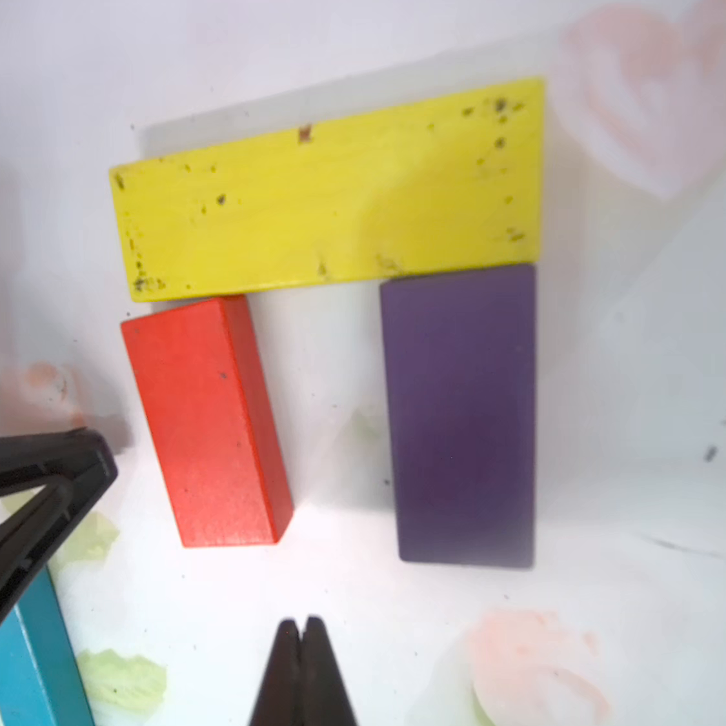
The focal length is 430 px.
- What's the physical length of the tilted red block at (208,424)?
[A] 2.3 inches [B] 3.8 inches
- A
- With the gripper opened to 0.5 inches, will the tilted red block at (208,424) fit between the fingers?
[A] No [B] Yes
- A
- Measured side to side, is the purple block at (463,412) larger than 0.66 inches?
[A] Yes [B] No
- A
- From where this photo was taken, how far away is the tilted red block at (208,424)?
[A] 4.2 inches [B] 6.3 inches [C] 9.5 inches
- A
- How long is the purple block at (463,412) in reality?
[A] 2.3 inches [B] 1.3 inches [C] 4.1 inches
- A
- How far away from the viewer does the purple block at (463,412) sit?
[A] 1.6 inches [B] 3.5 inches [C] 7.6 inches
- B
